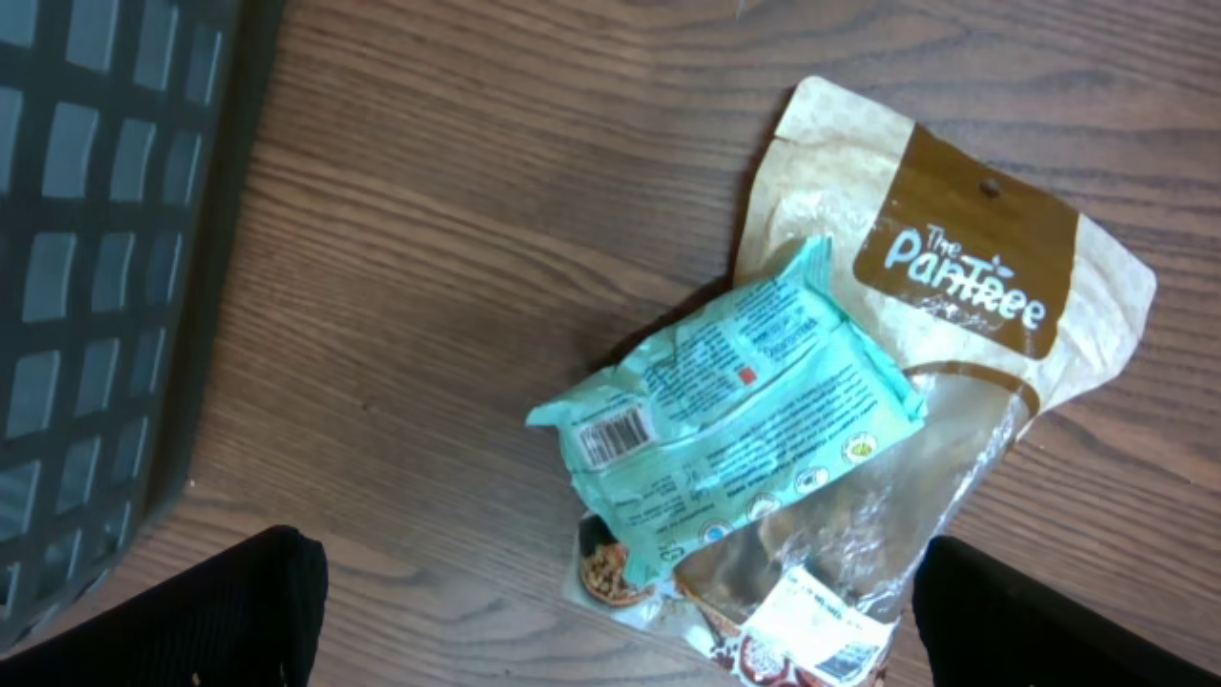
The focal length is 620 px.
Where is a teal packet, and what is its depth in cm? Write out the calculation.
Position in the image: (756, 399)
Edges: (586, 504), (864, 334)
Size in pixels = √((864 - 586)² + (504 - 334)²) = 326 px
True size ≈ 11.5 cm
Depth = focal length · true size / size in pixels = 620 · 11.5 / 326 = 21.9 cm
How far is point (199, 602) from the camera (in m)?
0.07
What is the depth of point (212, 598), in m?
0.07
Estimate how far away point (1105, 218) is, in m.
0.23
